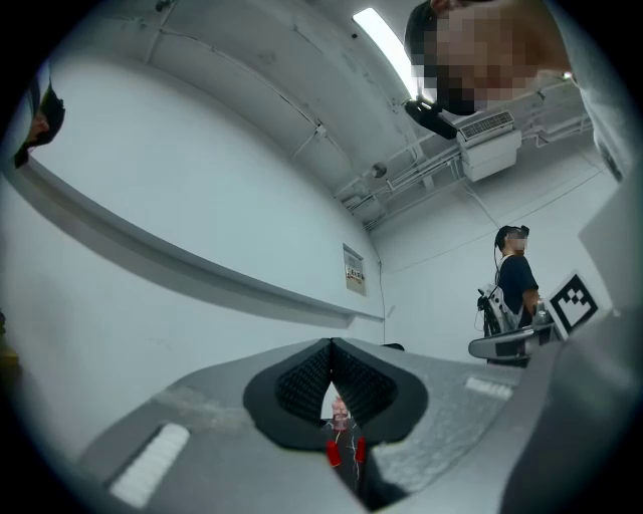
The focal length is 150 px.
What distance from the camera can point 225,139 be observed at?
89.3cm

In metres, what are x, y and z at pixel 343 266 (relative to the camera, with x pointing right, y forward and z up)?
(0.183, 1.480, -0.067)

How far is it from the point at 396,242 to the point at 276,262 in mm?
1920

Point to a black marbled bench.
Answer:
(348,472)

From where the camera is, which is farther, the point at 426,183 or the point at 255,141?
the point at 426,183

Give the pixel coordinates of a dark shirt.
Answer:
(515, 285)

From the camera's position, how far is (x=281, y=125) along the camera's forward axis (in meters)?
1.302

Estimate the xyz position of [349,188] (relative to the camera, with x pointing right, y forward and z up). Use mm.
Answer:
(344, 1989, 1005)

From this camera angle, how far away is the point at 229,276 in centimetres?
74.5

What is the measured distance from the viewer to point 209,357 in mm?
549

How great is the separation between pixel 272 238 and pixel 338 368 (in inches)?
37.11

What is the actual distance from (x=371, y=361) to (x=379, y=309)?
6.178 feet

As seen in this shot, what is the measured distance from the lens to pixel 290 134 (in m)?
1.386

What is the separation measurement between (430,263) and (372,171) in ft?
4.452

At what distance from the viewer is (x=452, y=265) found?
1.518m

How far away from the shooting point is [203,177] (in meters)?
0.683

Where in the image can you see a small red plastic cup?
(333,455)

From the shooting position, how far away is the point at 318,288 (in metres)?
1.100

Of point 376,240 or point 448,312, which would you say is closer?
point 448,312

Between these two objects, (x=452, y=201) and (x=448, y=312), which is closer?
(x=448, y=312)
